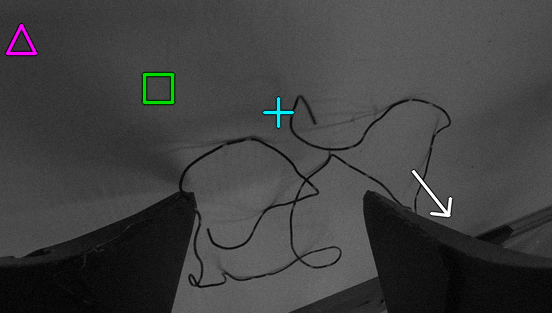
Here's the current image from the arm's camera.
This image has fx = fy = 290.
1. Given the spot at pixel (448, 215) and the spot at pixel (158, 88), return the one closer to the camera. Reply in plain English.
For the spot at pixel (448, 215) versus the spot at pixel (158, 88), closer to the camera is the spot at pixel (158, 88).
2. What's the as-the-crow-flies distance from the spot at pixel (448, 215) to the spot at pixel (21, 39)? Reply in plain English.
The segment joining the spot at pixel (448, 215) and the spot at pixel (21, 39) has a length of 0.374 m.
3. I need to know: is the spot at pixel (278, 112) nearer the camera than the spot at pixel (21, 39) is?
nope
